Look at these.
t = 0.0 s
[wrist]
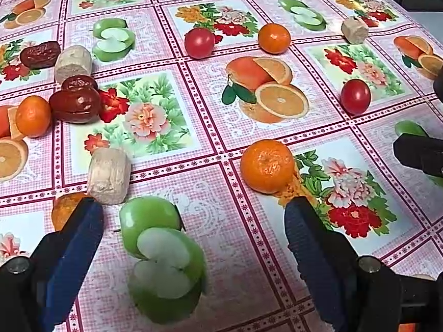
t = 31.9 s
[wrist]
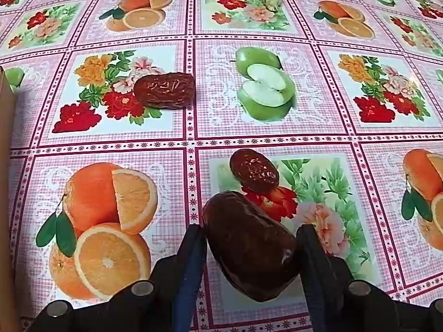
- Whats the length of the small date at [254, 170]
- 3.3cm.
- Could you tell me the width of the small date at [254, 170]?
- 2.3cm.
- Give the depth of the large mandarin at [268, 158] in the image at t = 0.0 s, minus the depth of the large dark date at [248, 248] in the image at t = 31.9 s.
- 9.8cm.
